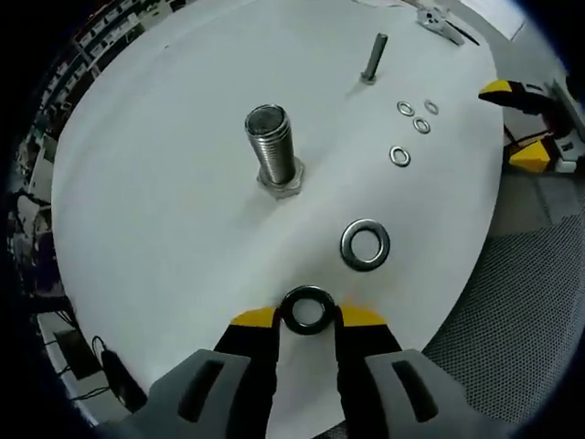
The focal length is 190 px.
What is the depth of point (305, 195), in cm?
13.6
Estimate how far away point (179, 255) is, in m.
0.129
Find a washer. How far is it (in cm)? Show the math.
Position in the image: (358, 226)
Opposite edges: (365, 219), (365, 271)
Span in pixels = 271 - 219 = 52 px
Physical span ≈ 3.7 cm
Distance = focal length * physical span / span in pixels = 190 * 3.7 / 52 = 13.5 cm
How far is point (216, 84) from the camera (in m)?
0.154
